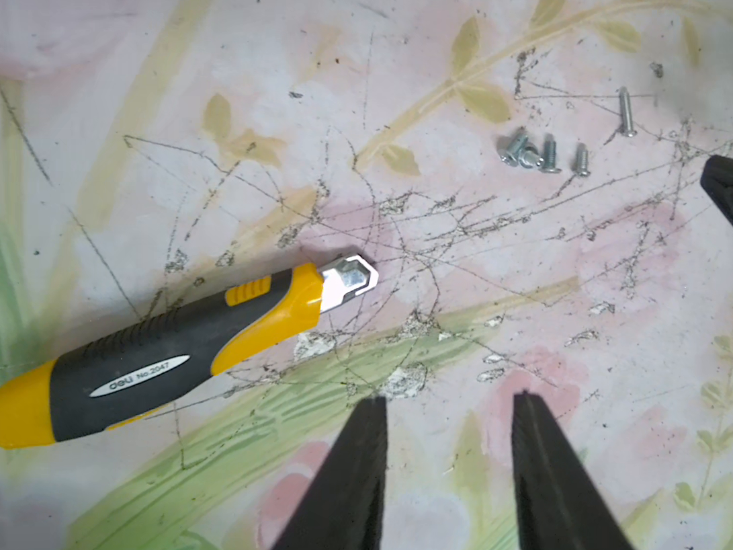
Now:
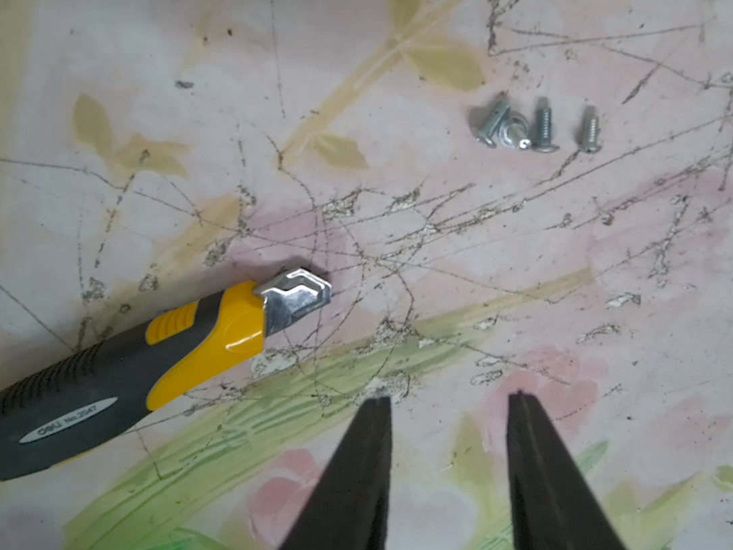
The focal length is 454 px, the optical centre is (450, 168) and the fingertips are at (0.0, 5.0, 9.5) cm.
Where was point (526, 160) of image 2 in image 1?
[535, 181]
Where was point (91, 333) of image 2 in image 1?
[162, 304]
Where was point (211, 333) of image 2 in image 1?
[281, 302]
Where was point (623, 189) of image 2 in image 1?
[603, 212]
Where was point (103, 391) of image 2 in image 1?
[179, 348]
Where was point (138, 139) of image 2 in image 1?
[250, 133]
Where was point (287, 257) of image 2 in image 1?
[345, 245]
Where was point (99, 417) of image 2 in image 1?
[167, 375]
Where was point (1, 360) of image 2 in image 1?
[72, 325]
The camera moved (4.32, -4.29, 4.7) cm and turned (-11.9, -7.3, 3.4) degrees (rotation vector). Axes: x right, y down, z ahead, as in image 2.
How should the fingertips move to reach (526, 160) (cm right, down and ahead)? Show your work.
Same point in image 1: (535, 181)
Lens distortion: small
With the camera's turn undone = (535, 181) rotated by (11.9, 7.3, -3.4) degrees = (597, 77)
Shift in y = 77 - 160 = -83 px
Pixels from centre = 77 - 168 = -91 px
Depth = (focal length * move down - pixels from centre * move ahead) / shift = (454 * (-4.29) - (-91) * 4.7) / (-83) = (-1947.66 - (-427.7)) / (-83) = -1519.96 / (-83) = 18.3 cm
Right of the camera = (x - centre x) * depth / focal length = (526 - 450) * 18.3 / 454 = 3.1 cm
Down from the camera = (y - centre y) * depth / focal length = (160 - 168) * 18.3 / 454 = -0.3 cm
Offset = (right, down, depth) - fingertips = (3.1, -0.3, 18.3) - (0.0, 5.0, 9.5) = (3.1, -5.3, 8.8) cm
Between the fingers? no
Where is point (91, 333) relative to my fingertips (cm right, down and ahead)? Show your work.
Same point in image 1: (162, 304)
Lens distortion: small
With the camera's turn undone = (162, 304) rotated by (11.9, 7.3, -3.4) degrees = (252, 214)
Shift in x = 252 - 91 = 161 px
Pixels from centre = 252 - 450 = -198 px
Depth = (focal length * move right - pixels from centre * move ahead) / shift = (454 * 4.32 - (-198) * 4.7) / 161 = (1961.28 - (-930.6)) / 161 = 2891.88 / 161 = 18.0 cm
Right of the camera ≈ -14.2 cm
Down from the camera ≈ 6.2 cm
Offset = (right, down, depth) - fingertips = (-14.2, 6.2, 18.0) - (0.0, 5.0, 9.5) = (-14.2, 1.2, 8.5) cm
Between the fingers? no
